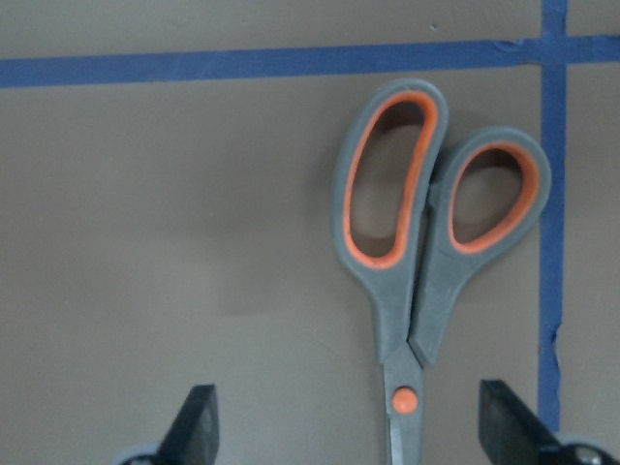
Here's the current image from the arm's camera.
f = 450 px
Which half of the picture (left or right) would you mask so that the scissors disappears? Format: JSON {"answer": "right"}
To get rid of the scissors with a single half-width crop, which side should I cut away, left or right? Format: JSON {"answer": "right"}
